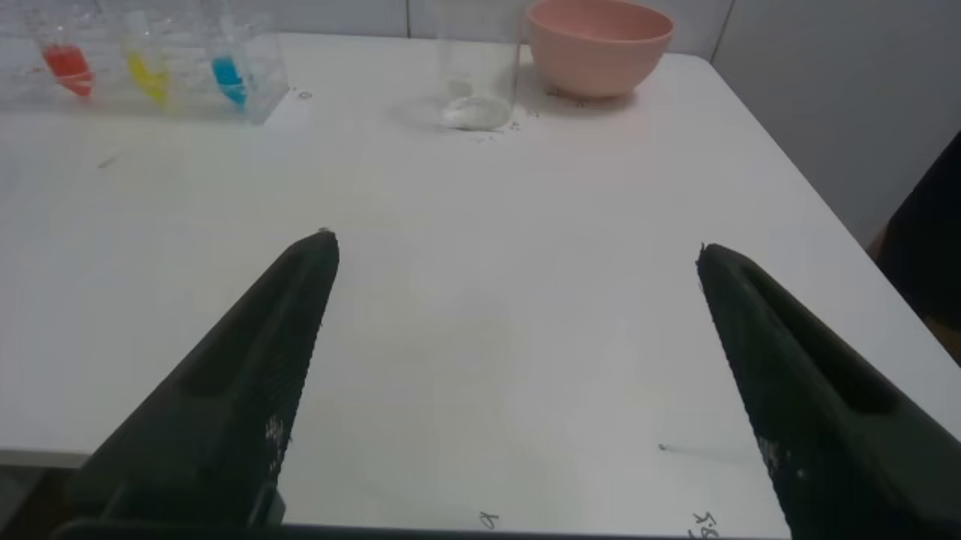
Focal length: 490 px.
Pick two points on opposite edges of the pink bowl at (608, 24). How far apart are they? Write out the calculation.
Physical size ~ 12.6 cm
Edge pixels: (532, 49), (665, 49)
Size in the image = 665 - 532 = 133 px
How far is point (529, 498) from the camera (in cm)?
21.4
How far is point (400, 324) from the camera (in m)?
0.283
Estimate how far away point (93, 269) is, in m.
0.306
